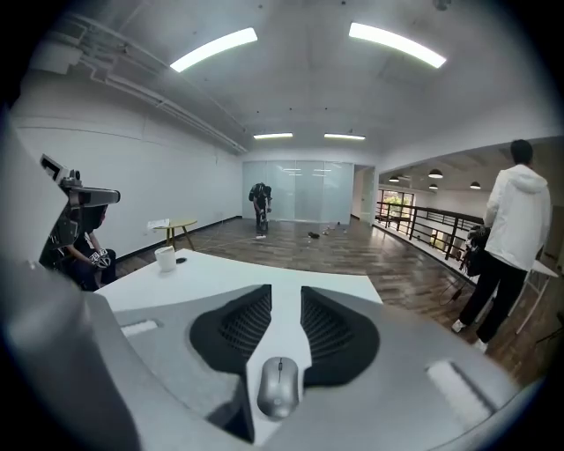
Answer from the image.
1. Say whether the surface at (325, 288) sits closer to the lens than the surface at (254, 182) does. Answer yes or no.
Yes
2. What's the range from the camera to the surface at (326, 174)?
4.17 m
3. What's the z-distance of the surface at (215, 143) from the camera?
3.15 m
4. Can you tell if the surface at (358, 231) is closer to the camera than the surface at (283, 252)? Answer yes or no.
No
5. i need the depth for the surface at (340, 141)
3.84 m
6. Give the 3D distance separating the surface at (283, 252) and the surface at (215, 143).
3.52 m
